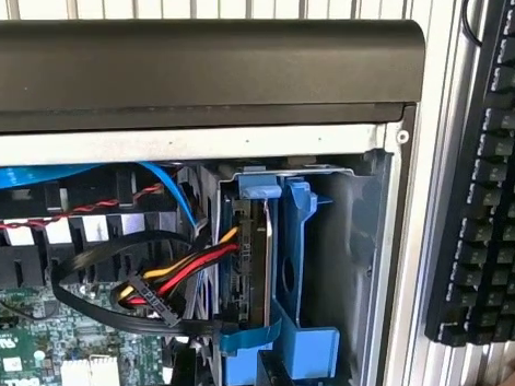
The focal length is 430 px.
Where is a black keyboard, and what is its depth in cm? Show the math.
Position in the image: (488, 292)
Edge pixels: (485, 33), (485, 343)
Size in the image = 343 - 33 = 310 px
True size ≈ 24.9 cm
Depth = focal length · true size / size in the image = 430 · 24.9 / 310 = 34.5 cm
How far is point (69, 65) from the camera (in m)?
0.143
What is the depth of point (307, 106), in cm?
15.6
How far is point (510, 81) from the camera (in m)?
0.299
